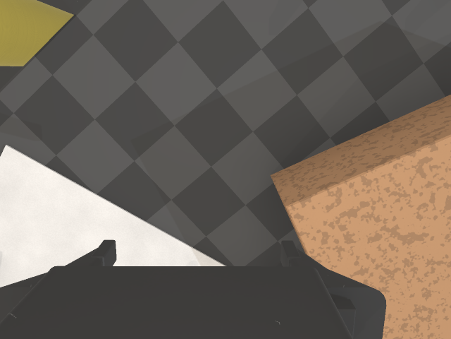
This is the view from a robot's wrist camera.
Question: For the next grasp on the box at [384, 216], shift left or shift right?
Answer: right

Question: What left-right shift would put the TCP in line with the surface at [418, 208]?
Answer: right: 11.5 centimeters

Question: Is the surface at [106, 169] leftwards compared to the claw? (Y/N)
Answer: Y

Question: How far apart are the fingertips and the surface at [189, 164]?
Answer: about 9.3 centimeters

Question: How far from the camera would you say the box is?
Answer: about 19.0 centimeters

Question: What's the remaining forward stroke to the surface at [418, 208]?
Answer: about 3.1 centimeters

